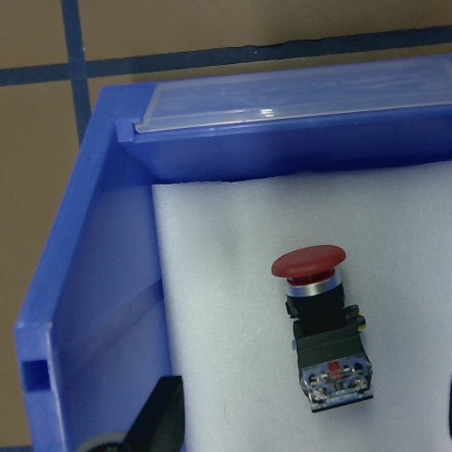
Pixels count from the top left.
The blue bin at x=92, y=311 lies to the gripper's left.
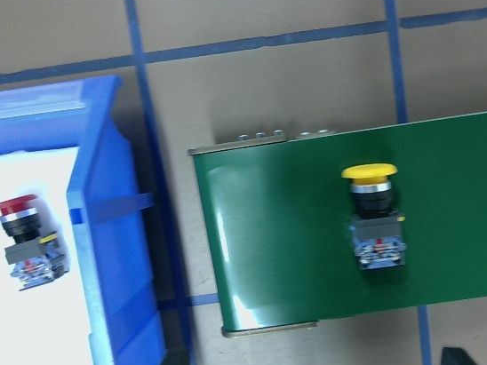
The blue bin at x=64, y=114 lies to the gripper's left.
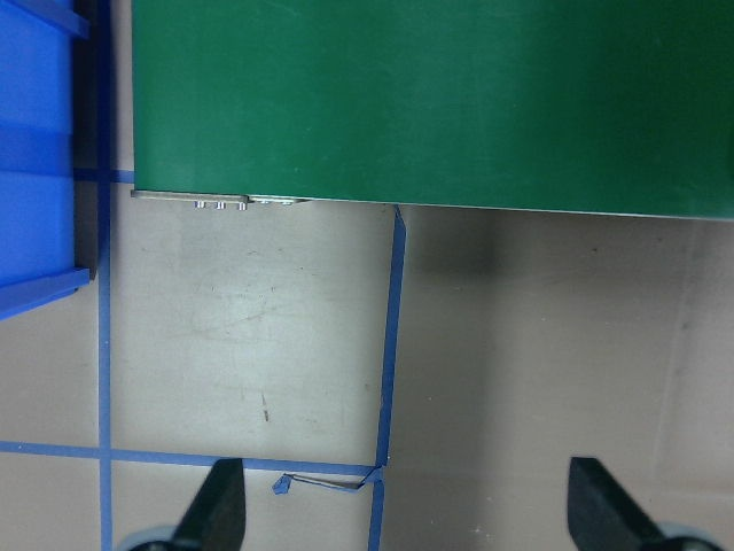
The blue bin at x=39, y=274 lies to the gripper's left.
